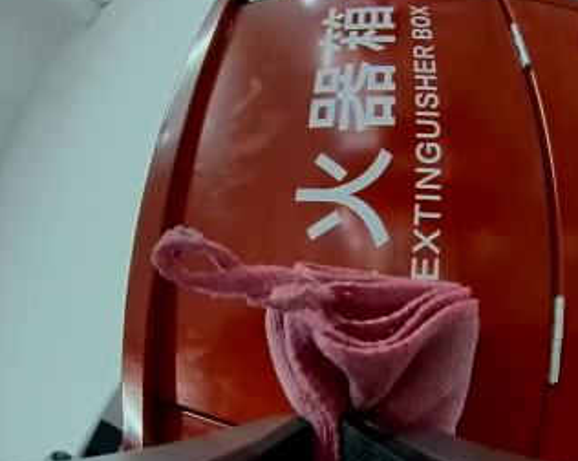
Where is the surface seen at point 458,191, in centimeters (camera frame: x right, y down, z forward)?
(7.3, -1.9, 10.9)

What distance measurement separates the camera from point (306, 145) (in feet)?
0.459

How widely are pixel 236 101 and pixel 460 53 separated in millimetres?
131

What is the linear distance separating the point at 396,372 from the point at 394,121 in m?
0.114

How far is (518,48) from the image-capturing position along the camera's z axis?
11.9 centimetres

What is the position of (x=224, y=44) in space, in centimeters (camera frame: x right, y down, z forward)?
(-4.9, -13.5, 18.8)

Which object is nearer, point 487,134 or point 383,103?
point 487,134

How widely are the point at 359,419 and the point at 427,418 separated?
0.095ft

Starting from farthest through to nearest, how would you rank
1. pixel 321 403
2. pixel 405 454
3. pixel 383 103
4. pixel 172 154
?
pixel 172 154
pixel 383 103
pixel 321 403
pixel 405 454

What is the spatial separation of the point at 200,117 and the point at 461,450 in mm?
206

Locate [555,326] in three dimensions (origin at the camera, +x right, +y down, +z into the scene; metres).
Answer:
(0.108, 0.035, 0.078)

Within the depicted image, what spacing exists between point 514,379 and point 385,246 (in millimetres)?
79

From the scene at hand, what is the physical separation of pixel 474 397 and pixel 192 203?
167 millimetres

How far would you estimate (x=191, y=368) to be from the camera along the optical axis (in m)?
0.129

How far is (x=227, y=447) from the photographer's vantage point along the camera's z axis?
0.068 metres

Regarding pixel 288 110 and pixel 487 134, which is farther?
pixel 288 110

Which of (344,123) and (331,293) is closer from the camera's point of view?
(331,293)

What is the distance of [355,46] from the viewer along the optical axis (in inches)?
5.92

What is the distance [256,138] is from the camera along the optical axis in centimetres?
15.2

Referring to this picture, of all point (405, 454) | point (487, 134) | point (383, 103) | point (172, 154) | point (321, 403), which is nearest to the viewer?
point (405, 454)

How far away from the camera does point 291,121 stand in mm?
147

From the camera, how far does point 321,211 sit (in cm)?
12.7

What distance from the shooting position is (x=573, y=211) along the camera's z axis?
0.088m
